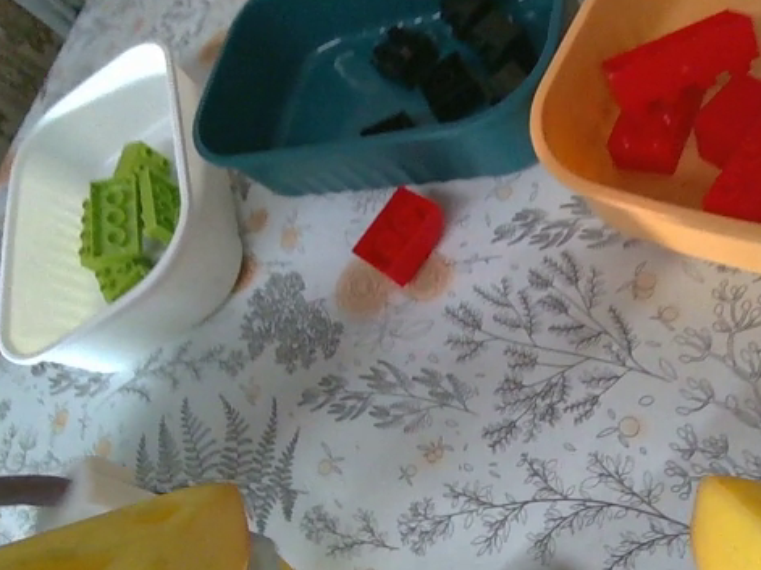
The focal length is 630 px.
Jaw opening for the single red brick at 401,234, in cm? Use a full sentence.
The single red brick at 401,234 measures 3.7 centimetres across.
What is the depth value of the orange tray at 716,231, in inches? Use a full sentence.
Relative to the camera, the orange tray at 716,231 sits at a depth of 8.9 inches.
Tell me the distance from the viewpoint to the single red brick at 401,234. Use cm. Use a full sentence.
Seen from the camera, the single red brick at 401,234 lies at a depth of 34.8 centimetres.
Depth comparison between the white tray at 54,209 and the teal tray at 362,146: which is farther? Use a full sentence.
Of the pair the white tray at 54,209 and the teal tray at 362,146, the one farther out is the white tray.
